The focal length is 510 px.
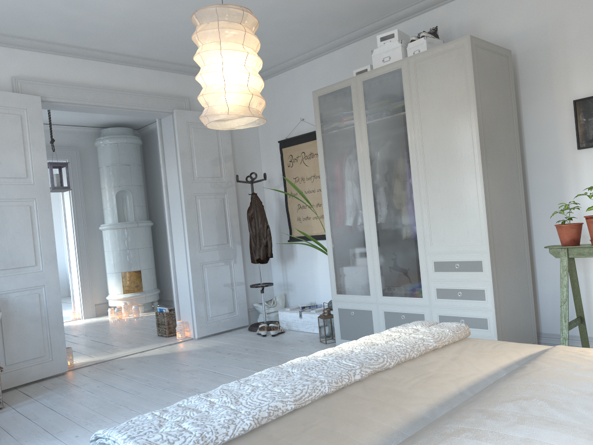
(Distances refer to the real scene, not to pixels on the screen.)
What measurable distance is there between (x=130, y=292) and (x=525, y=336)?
5.52 m

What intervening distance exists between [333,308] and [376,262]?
625 mm

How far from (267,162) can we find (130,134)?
9.01 feet

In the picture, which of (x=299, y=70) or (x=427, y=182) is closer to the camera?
(x=427, y=182)

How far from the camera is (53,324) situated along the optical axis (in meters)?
4.27

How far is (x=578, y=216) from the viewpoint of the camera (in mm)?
3603

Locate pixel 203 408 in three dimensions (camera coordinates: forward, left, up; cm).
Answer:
(139, 25, -48)

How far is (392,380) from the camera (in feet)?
5.15

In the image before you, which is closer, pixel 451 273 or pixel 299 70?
pixel 451 273

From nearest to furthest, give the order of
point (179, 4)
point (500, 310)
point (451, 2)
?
point (500, 310)
point (179, 4)
point (451, 2)

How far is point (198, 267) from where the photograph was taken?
527cm

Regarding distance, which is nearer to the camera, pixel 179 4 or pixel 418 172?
pixel 418 172

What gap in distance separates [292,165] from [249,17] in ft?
10.4

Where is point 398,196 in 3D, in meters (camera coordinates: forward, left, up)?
(6.34, -1.26, 0.44)

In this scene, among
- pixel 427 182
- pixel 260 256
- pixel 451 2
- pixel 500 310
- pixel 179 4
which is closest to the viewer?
pixel 500 310

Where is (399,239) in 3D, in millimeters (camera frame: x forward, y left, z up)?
(6567, -1322, -90)

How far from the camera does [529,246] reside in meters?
3.87

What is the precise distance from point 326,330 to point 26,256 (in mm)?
2561

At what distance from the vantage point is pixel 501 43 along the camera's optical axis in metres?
3.90

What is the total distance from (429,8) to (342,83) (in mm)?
1026

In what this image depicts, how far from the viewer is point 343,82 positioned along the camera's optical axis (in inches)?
161

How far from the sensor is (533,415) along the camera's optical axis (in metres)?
1.08

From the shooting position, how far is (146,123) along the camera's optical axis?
25.4 feet
